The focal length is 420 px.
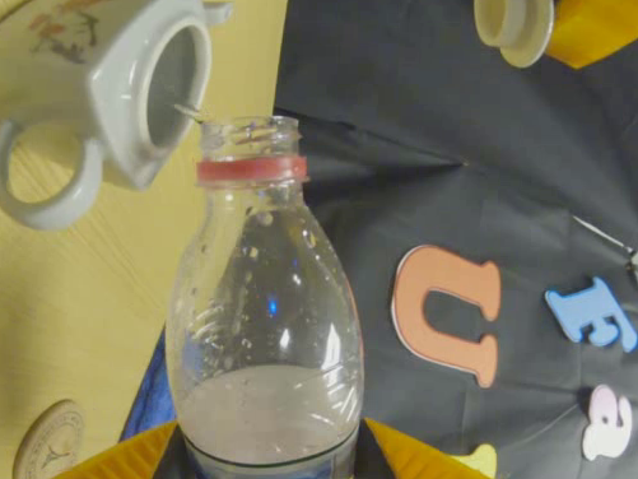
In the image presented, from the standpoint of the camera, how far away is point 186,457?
117 millimetres

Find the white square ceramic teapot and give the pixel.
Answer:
(92, 79)

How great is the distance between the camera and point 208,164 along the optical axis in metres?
0.104

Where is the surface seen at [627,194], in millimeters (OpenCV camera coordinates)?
(893, -171, 969)

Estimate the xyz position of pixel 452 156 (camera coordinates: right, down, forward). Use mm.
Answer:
(314, -224, 934)

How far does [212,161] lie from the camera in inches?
4.09

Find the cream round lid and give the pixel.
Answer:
(513, 9)

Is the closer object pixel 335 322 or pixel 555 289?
pixel 335 322

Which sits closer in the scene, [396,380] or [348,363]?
[348,363]

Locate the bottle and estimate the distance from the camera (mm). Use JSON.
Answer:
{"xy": [264, 340], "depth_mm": 100}

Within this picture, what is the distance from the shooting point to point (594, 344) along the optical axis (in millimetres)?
807

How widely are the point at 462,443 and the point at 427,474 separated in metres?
0.690

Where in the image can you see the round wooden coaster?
[49,443]

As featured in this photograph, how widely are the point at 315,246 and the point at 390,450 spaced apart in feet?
0.246

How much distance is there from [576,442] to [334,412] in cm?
91.1

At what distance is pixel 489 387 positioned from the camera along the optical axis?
725mm

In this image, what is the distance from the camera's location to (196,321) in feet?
0.335

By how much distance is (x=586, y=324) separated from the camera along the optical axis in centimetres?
82.2

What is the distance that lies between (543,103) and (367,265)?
24.89 inches

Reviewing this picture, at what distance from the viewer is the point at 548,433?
2.245ft
